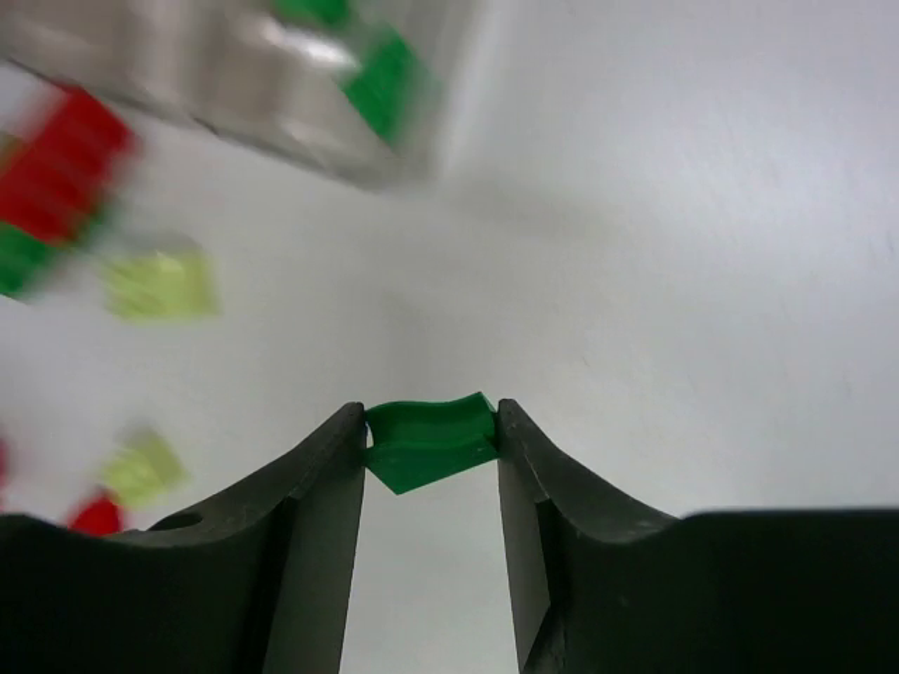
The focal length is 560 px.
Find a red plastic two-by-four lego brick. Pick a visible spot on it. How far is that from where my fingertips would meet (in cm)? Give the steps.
Where the fingertips would meet: at (432, 412), depth ≈ 14.9 cm
Red plastic two-by-four lego brick: at (54, 179), depth ≈ 24.3 cm
Forward = object depth - fingertip depth = 24.3 - 14.9 = 9.4 cm
Right of the fingertips ≈ -17.1 cm
Down from the fingertips ≈ -9.1 cm
Total distance = √(forward² + right² + down²) = √(9.4² + (-17.1)² + (-9.1)²) = 21.5 cm
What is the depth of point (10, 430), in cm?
35.4
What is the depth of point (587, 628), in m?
0.060
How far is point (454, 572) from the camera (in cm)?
29.8
